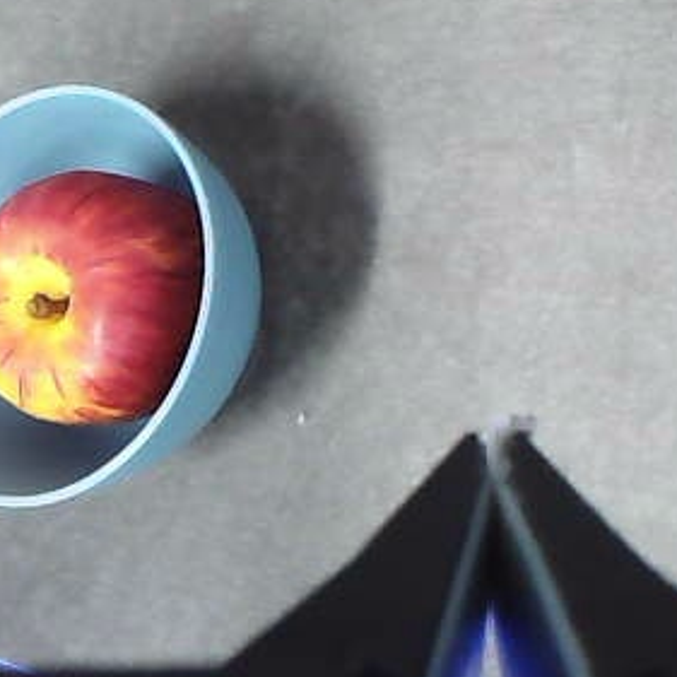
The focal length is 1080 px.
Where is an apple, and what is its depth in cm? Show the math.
Pixel: (80, 283)
Opposite edges: (54, 419), (104, 171)
Apparent size = √((104 - 54)² + (419 - 171)²) = 253 px
Actual size ≈ 7.1 cm
Distance = focal length × actual size / apparent size = 1080 × 7.1 / 253 = 30.3 cm
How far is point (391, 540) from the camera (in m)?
0.100
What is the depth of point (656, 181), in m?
0.305
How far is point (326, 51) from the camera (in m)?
0.359
